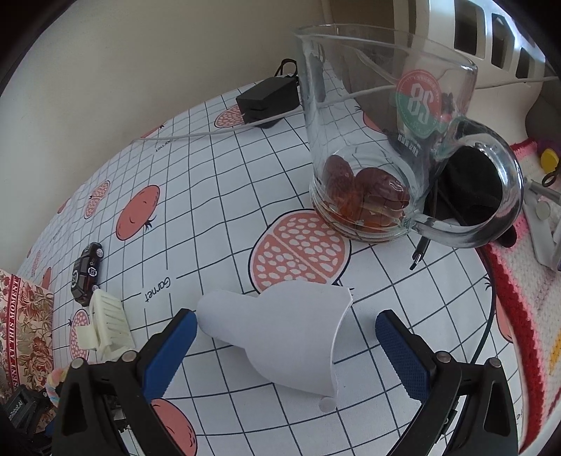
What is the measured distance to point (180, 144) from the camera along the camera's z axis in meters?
0.235

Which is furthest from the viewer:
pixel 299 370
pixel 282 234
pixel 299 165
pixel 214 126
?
pixel 214 126

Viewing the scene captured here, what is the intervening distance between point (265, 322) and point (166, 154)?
250mm

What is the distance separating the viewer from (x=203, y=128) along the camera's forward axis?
0.241 metres

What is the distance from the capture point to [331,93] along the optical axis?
66 mm

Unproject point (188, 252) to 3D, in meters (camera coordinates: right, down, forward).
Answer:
(-0.075, 0.004, 0.158)

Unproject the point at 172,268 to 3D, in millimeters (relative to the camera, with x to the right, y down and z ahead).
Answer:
(-88, 16, 155)

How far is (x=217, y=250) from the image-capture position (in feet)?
0.503

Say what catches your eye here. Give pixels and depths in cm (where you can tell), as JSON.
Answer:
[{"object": "black charger", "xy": [267, 98], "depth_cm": 17.9}, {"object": "glass mug", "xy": [379, 147]}, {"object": "flattened white paper cone", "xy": [291, 337], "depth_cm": 9.5}, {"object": "crocheted mat", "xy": [526, 316]}]

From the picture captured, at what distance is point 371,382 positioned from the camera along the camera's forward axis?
0.099m

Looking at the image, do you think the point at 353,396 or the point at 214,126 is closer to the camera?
the point at 353,396

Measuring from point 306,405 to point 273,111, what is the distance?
255 millimetres

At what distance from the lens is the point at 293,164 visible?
0.582 ft

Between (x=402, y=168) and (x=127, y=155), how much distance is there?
385mm

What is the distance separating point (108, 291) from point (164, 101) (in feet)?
1.158

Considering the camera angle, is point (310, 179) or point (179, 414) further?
point (310, 179)

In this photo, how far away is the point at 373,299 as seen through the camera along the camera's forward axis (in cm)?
12.0

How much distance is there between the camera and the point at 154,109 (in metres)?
0.298
